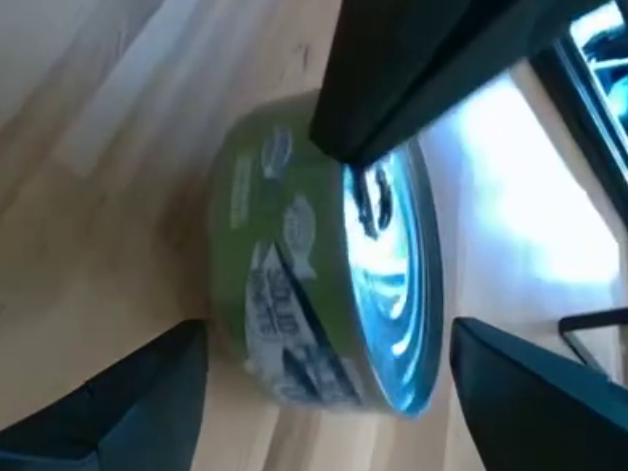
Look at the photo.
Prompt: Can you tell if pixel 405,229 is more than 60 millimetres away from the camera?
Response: yes

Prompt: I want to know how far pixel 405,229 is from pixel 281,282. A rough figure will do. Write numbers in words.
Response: forty-three millimetres

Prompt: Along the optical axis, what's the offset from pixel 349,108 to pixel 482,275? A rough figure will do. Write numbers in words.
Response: one hundred seventy-one millimetres

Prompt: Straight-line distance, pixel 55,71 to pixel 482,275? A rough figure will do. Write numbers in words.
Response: two hundred twelve millimetres

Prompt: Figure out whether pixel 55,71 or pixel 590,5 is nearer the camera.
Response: pixel 590,5

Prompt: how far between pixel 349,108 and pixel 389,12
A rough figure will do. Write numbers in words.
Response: seventeen millimetres

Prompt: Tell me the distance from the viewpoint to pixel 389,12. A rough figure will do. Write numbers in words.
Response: eighty-seven millimetres

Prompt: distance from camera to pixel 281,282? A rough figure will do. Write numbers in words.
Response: ninety-nine millimetres

